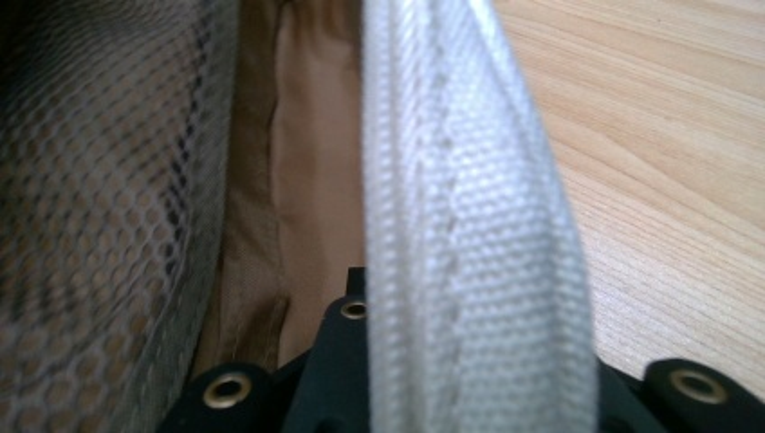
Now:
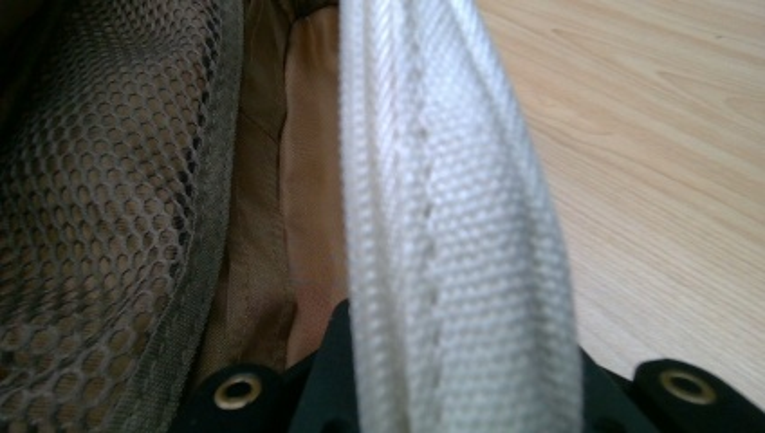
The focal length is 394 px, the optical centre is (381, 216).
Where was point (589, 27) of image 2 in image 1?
out of view
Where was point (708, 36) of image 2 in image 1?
out of view
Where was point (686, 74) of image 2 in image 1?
out of view
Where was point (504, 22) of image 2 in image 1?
out of view
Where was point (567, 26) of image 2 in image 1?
out of view
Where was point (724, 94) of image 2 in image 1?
out of view
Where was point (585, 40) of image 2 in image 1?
out of view
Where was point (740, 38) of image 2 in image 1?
out of view
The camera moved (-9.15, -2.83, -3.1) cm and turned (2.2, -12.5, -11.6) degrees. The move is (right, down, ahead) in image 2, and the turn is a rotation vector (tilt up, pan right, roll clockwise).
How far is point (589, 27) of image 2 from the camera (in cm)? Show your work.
Same point in image 1: out of view, so can't triangulate
Depth by eye ≈ 27.5 cm
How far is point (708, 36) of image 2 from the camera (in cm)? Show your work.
Same point in image 1: out of view, so can't triangulate
Depth by eye ≈ 25.1 cm
